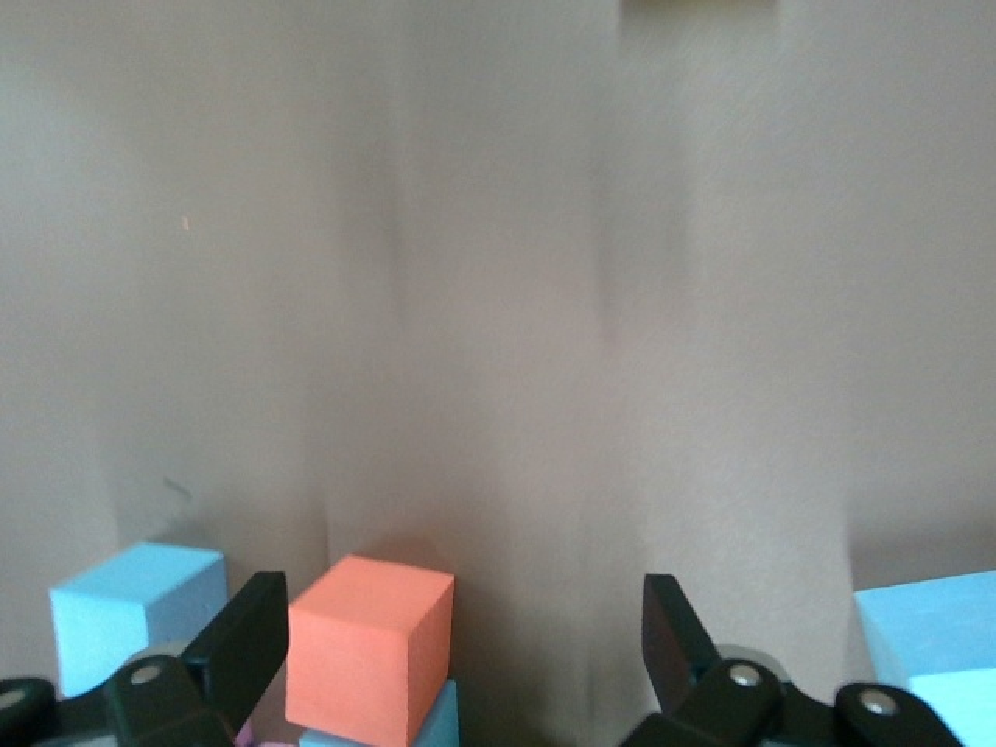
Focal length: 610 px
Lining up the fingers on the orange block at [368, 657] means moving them 4.9 cm left and 6.7 cm down.
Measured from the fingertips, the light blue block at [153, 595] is 22.6 cm away.
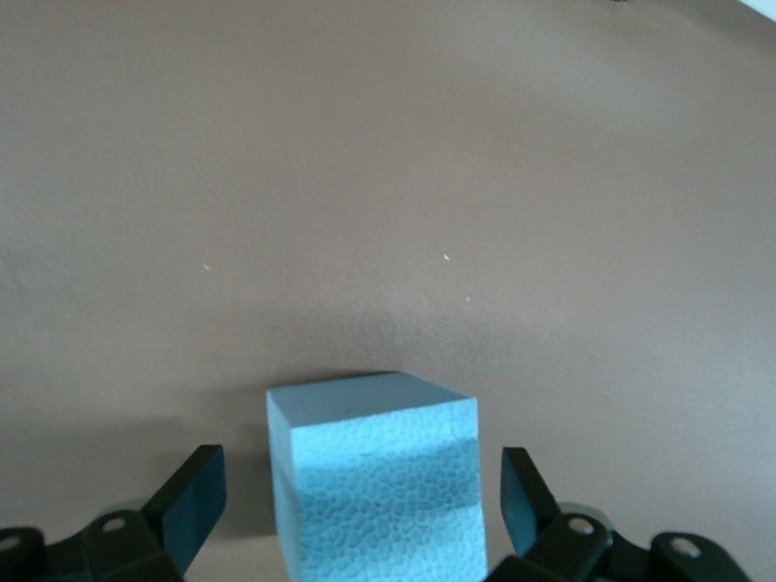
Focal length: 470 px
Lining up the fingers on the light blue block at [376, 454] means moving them 0.6 cm right and 1.9 cm up.
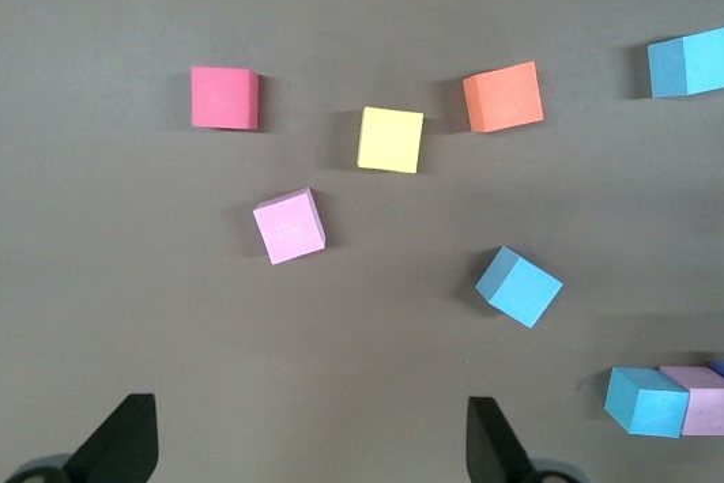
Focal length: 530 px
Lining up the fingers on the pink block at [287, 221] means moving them 5.1 cm left and 3.4 cm up.
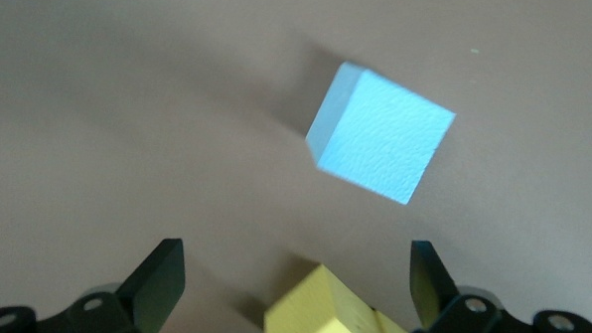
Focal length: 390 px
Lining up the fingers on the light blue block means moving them 4.0 cm right and 4.9 cm up.
